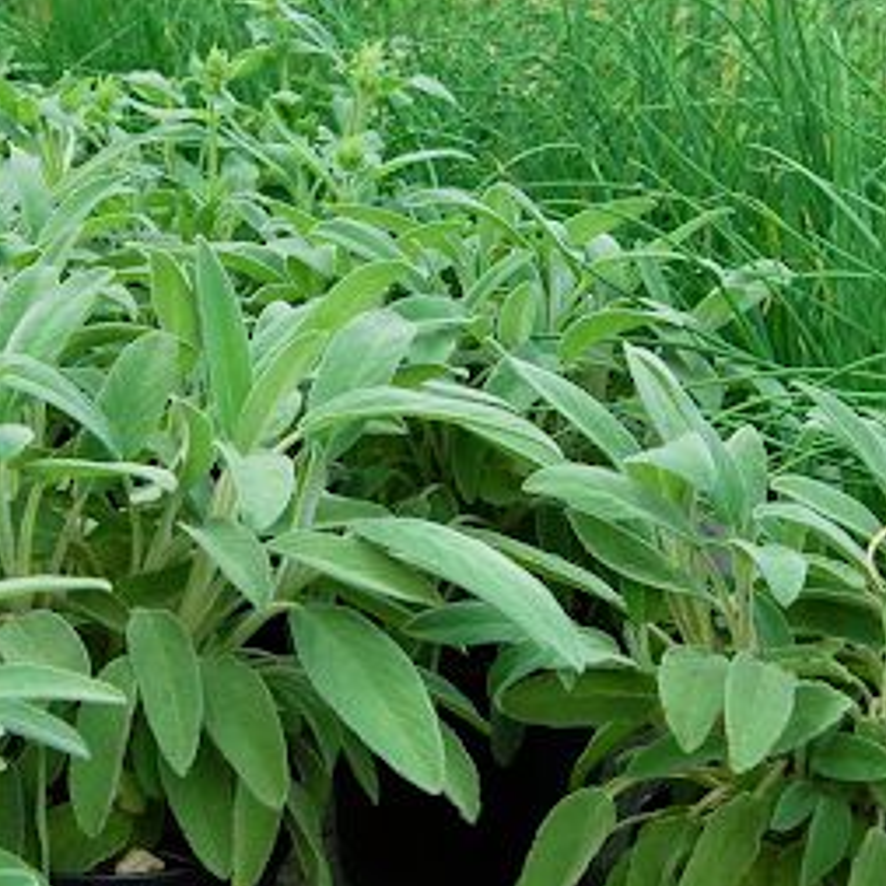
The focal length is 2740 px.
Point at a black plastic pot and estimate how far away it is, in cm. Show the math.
Pixel: (443, 842)
Endpoints: (348, 880), (572, 768)
Size in pixels = sqrt((572 - 348)^2 + (880 - 768)^2) = 250 px
Physical size: about 11.1 cm
Distance from the camera = focal length * physical size / size in pixels = 2740 * 11.1 / 250 = 121.7 cm
